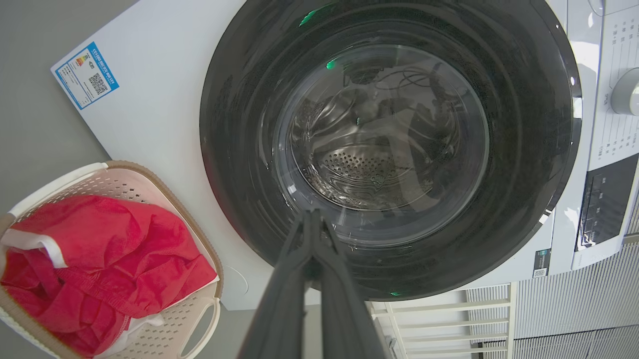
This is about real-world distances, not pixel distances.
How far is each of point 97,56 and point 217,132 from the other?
0.206m

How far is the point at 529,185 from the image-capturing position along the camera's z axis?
27.4cm

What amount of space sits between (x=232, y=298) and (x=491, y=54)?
620 millimetres

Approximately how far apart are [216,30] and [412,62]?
0.748 ft

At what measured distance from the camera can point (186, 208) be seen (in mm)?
421

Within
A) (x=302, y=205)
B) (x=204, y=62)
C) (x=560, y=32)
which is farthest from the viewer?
(x=302, y=205)

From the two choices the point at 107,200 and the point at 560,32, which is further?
the point at 107,200

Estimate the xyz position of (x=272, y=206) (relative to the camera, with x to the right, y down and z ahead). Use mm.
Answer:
(-67, 48, 366)

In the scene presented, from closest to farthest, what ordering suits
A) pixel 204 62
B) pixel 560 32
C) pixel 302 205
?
1. pixel 560 32
2. pixel 204 62
3. pixel 302 205

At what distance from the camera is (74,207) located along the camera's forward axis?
0.288 metres

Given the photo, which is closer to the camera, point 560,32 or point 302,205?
point 560,32

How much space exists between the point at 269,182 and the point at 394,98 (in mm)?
205

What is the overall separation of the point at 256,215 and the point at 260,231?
25 mm

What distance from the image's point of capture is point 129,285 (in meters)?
0.328

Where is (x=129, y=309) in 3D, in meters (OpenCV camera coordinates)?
(-0.257, 0.184, 0.326)

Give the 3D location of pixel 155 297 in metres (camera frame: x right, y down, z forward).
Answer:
(-0.234, 0.178, 0.348)

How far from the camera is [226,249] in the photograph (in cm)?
46.1

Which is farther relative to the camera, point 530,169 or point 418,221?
point 418,221

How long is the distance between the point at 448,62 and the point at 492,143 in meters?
0.109

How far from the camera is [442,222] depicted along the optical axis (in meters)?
0.346

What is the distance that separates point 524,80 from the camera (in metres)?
0.236

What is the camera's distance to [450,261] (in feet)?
1.118

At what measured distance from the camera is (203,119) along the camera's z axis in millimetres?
305
